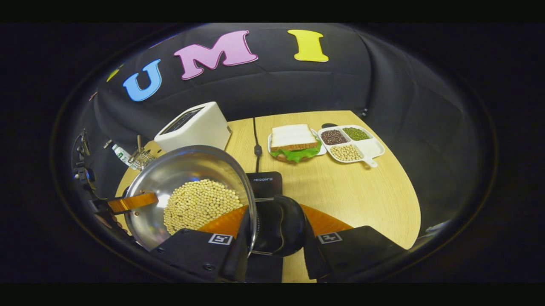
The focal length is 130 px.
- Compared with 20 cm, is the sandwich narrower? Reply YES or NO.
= YES
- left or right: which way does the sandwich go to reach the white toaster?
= left
